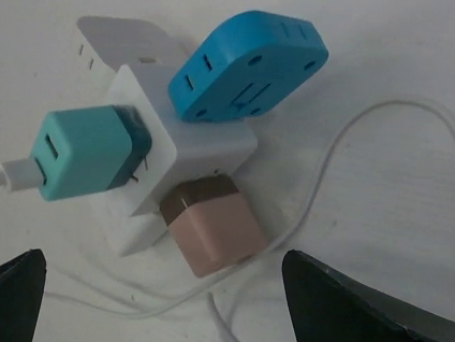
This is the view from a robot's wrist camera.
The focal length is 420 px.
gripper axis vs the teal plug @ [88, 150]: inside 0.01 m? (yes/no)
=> no
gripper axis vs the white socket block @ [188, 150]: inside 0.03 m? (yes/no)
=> yes
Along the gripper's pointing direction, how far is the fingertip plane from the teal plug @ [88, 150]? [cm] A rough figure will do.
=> 5 cm
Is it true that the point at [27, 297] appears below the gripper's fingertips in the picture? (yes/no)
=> yes
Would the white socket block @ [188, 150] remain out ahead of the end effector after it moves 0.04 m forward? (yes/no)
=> yes
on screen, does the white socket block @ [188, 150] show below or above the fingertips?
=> above
